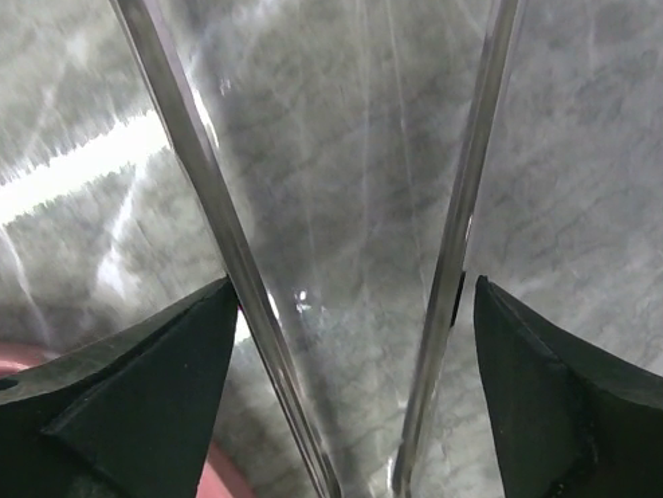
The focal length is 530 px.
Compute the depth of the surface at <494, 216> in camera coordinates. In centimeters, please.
Close to 15.5 cm.
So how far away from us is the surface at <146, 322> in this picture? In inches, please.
4.4 in, roughly.
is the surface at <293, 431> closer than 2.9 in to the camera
nope
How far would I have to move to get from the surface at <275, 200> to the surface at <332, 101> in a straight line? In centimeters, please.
Roughly 3.3 cm in a straight line.
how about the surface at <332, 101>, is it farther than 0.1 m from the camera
yep
